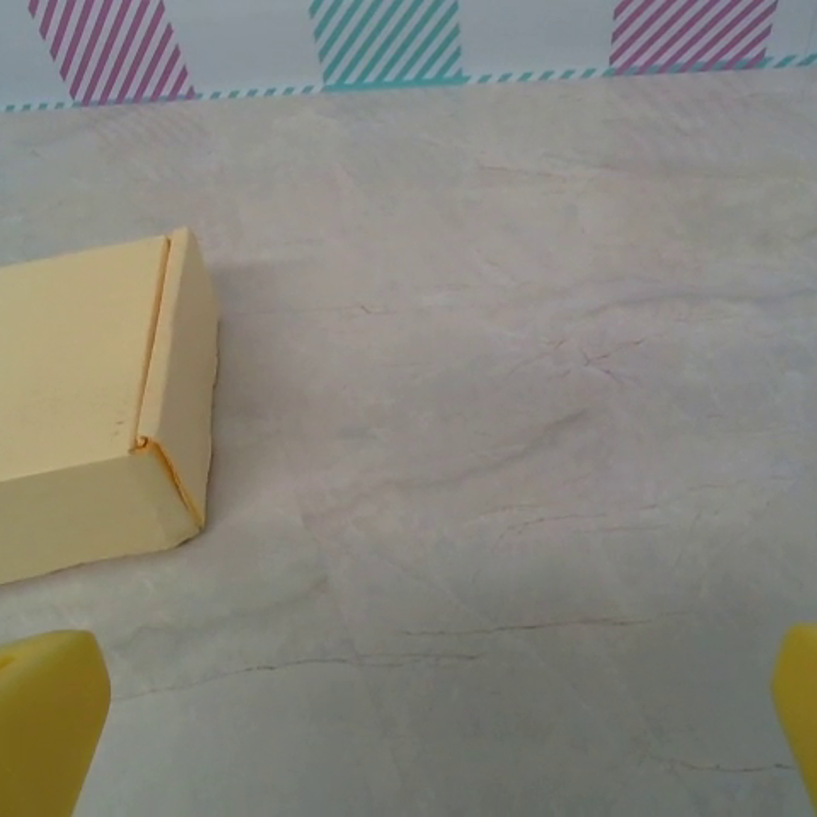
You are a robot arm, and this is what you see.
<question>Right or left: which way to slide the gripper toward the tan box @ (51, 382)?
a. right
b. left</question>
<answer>b</answer>
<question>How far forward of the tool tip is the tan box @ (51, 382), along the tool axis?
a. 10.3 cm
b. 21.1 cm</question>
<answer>a</answer>
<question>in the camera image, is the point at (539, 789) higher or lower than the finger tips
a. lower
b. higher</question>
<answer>a</answer>
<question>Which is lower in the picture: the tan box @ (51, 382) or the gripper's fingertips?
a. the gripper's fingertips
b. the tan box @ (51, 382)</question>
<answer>a</answer>
